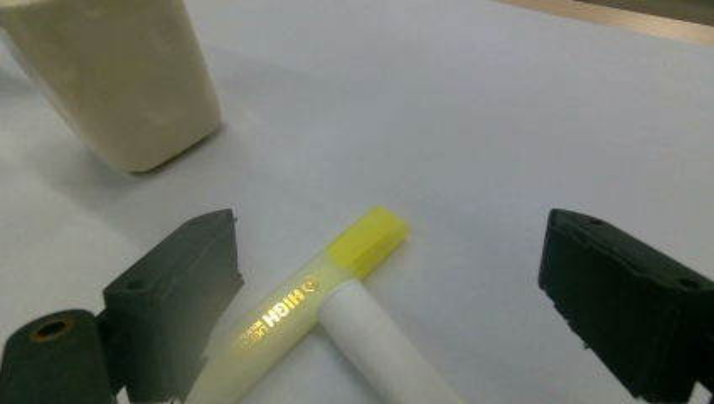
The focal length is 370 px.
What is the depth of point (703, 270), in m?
0.177
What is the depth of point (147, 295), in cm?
6.1
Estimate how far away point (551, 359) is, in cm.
15.4
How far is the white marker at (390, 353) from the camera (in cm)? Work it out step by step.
Physical span ≈ 2.3 cm
Edges: (363, 378), (406, 340)
Span in pixels = sqrt((406 - 363)^2 + (378 - 340)^2) = 57 px
Distance = focal length * physical span / span in pixels = 370 * 2.3 / 57 = 14.9 cm
